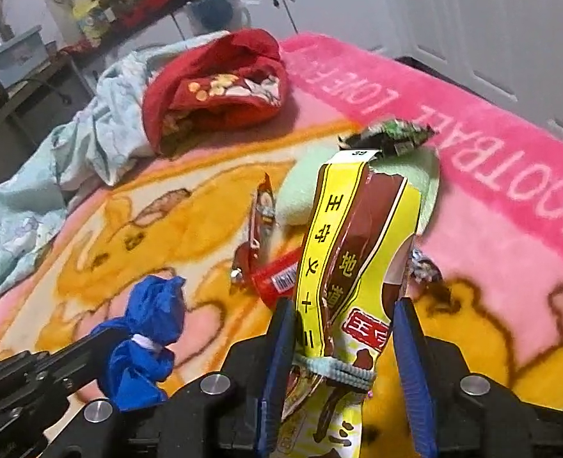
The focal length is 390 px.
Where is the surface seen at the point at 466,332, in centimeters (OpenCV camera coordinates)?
(10.5, 6.1, 20.4)

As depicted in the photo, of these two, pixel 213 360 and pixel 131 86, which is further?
pixel 131 86

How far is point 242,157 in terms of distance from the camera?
456 millimetres

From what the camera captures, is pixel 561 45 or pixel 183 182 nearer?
pixel 183 182

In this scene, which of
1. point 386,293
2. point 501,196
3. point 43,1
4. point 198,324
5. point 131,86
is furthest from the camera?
point 43,1

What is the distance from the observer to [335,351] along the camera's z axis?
0.11 meters

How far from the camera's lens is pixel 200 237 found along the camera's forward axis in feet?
1.25

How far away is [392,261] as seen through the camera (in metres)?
0.12

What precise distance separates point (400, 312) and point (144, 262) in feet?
1.09

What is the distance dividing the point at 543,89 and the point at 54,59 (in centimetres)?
164.0

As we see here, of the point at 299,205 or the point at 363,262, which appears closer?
the point at 363,262

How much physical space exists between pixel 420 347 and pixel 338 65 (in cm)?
54.2

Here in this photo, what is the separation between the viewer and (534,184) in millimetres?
253

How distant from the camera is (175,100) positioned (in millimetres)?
480

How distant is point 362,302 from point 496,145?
0.26m

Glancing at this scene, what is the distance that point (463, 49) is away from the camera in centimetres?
109.1

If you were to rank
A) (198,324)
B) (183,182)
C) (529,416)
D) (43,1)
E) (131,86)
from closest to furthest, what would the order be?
(529,416) → (198,324) → (183,182) → (131,86) → (43,1)

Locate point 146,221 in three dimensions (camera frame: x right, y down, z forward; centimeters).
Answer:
(-16.1, -0.7, 44.6)

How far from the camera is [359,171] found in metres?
0.12

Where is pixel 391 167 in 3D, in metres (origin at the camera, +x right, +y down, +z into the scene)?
(0.082, -0.046, 0.284)

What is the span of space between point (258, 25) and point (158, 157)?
105.9 cm

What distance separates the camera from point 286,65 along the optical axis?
641 millimetres

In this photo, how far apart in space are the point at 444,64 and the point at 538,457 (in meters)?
1.50
